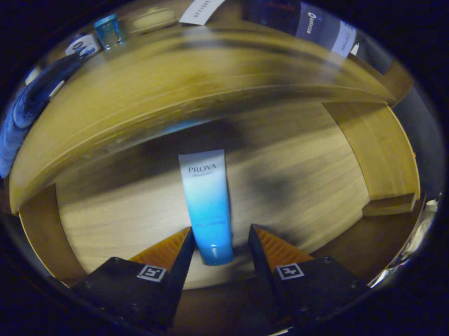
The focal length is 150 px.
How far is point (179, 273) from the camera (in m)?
0.083
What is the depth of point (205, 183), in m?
0.146
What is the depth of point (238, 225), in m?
0.153
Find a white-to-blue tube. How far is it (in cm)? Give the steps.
Position in the image: (207, 205)
Edges: (188, 211), (230, 206)
Size in the image = sqrt((230 - 188)^2 + (211 - 206)^2) = 42 px
True size ≈ 4.2 cm
Distance = focal length * true size / size in the image = 150 * 4.2 / 42 = 15.0 cm
